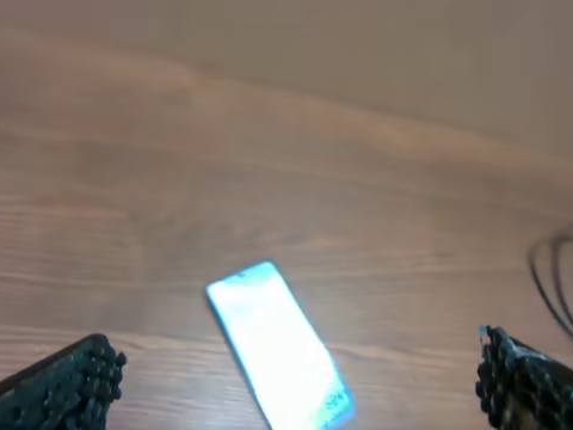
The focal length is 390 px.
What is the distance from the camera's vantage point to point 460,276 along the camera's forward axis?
470 millimetres

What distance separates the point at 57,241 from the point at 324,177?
308 millimetres

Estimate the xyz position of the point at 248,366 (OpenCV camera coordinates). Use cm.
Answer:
(-3.3, 13.5, 34.7)

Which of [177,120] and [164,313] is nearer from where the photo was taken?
[164,313]

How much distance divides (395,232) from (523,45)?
317 mm

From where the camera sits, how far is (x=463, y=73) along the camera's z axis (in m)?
0.550

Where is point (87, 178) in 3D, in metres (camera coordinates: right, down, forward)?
(-0.212, -0.039, 0.421)

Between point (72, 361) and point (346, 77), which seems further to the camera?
point (346, 77)

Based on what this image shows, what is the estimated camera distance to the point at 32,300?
0.337 m

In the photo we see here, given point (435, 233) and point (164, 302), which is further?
point (435, 233)

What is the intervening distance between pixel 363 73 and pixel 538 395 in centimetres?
54.0

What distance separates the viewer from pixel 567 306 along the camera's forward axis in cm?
48.5

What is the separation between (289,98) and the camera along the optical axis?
1.907 ft

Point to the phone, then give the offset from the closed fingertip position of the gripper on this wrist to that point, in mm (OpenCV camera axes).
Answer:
(277, 346), offset (-11, 90, 268)

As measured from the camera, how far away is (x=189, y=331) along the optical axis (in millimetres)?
354

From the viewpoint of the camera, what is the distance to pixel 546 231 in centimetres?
56.1

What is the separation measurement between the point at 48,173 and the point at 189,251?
170mm

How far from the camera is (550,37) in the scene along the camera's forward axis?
50.5 cm
